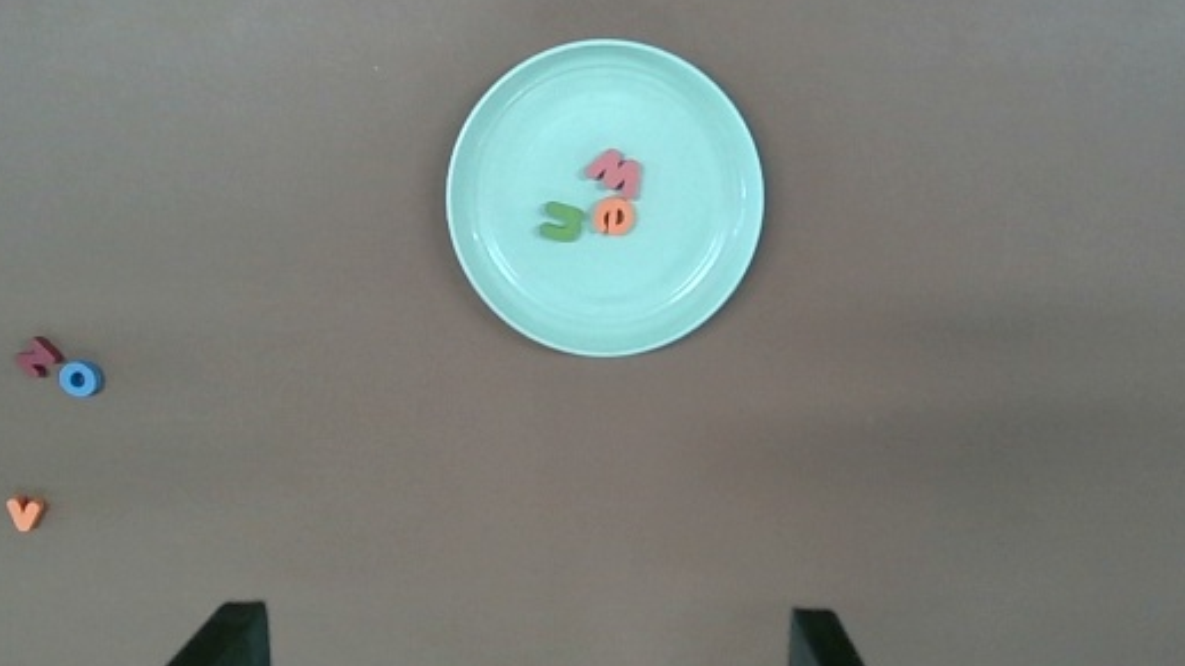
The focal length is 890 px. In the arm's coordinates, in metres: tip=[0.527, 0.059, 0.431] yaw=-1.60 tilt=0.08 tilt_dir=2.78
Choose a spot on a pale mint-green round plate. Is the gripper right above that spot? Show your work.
Pale mint-green round plate: pixel (598, 291)
Spot straight below the gripper: (590, 270)
Gap right in the picture ≈ 0.004 m
Gap up in the picture ≈ -0.014 m
Picture right, in the arm's axes = (cos(yaw), sin(yaw)) = (cos(-1.60), sin(-1.60)) = (-0.029, -1.000)
Picture up, in the arm's axes = (-sin(yaw), cos(yaw)) = (1.000, -0.029)
Move = gap right × picture right + gap up × picture up = 0.004 × (-0.029, -1.000) + (-0.014) × (1.000, -0.029) = (-0.014, -0.004) m
Target = tip + move = (0.527, 0.059) + (-0.014, -0.004) = (0.513, 0.055) m
Distance to move = √((-0.014)² + (-0.004)²) = 0.015 m
Lined up (within 0.02 m)? 0.015 < 0.02, so yes
